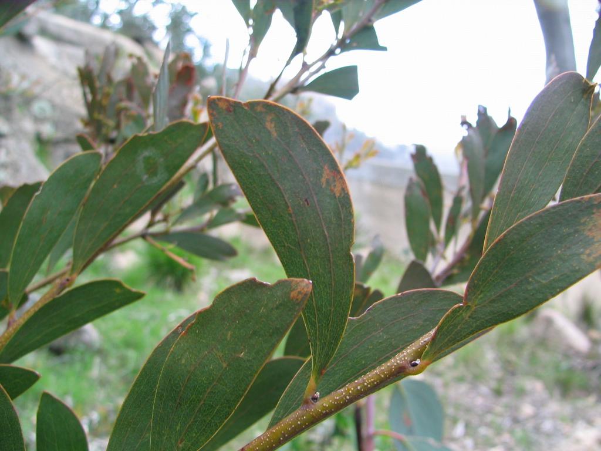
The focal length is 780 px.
Need to know how long the blurred rock at (560, 331) is before moving on.
A) 1.9 feet B) 0.9 feet
B
What is the depth value of the blurred rock at (560, 331)?
A) 11.0 feet B) 5.5 feet C) 21.8 feet D) 43.6 feet
A
